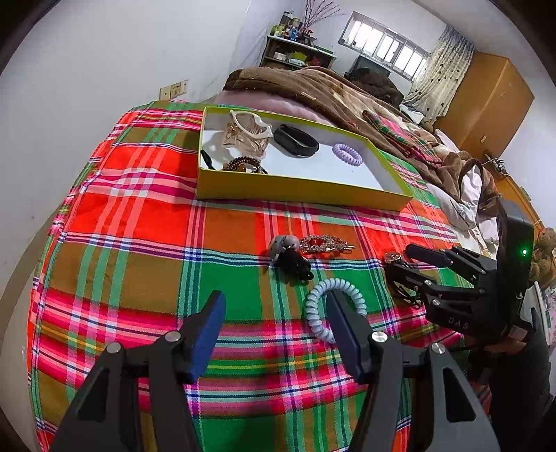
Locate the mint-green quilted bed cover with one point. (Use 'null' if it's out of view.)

null

Estimate the camera's range to the plaid cloth at (139, 215). (Use 'null' if it's out of view.)

About 15.0 cm

Point to a yellow-green box. (Use 'null' if it's out of view.)

(299, 189)

Is the spot at (241, 278) nearer than 10 cm to the camera or not? (Y/N)

N

Could you estimate how far the black scrunchie clip at (292, 260) is from the camera? (Use 'null' if it's out of view.)

About 16.0 cm

